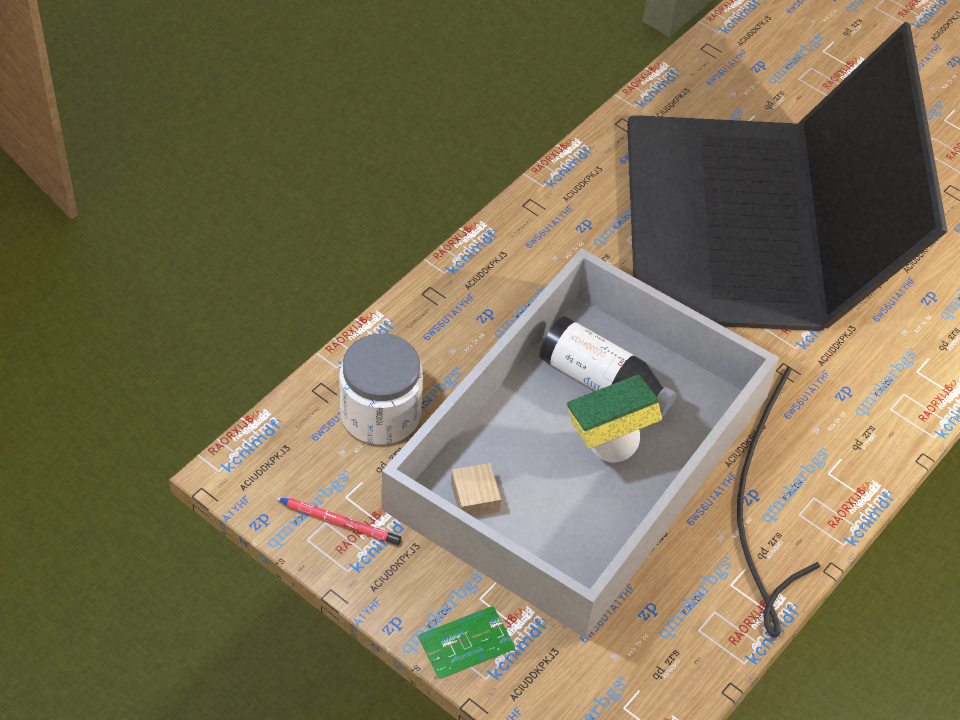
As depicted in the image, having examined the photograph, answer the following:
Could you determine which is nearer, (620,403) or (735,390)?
(620,403)

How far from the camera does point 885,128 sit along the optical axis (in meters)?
2.109

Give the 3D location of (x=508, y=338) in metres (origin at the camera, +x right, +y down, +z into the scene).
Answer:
(0.031, -0.024, 1.974)

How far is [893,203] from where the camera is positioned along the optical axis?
2045 millimetres

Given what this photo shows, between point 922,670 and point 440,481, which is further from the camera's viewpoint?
point 922,670

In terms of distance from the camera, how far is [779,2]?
2.439 metres

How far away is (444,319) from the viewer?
208.1 centimetres

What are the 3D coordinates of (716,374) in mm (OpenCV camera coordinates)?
(269, 16, 2047)

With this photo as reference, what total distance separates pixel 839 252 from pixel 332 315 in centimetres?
105.6

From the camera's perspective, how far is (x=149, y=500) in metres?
2.700

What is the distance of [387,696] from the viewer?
2527 millimetres

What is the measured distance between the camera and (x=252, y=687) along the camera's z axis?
99.39 inches

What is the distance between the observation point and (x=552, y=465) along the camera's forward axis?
6.441 ft

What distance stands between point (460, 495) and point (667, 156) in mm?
577

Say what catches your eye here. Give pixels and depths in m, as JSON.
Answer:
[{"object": "pen", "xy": [341, 520], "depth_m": 1.899}, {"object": "sponge", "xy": [614, 411], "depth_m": 1.893}]

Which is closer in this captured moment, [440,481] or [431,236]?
[440,481]

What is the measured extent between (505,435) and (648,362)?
196 mm

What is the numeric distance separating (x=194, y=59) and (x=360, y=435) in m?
1.502
